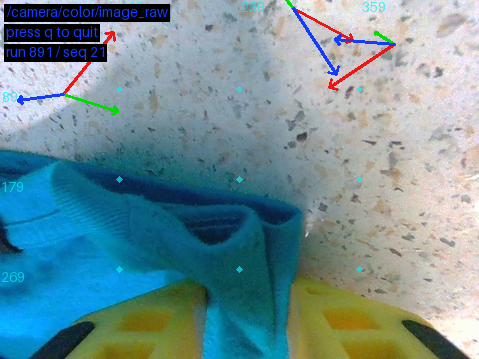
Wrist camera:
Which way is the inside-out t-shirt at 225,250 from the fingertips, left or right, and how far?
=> 0.5 centimeters to the left
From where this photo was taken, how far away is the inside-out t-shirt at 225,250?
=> 6.6 centimeters
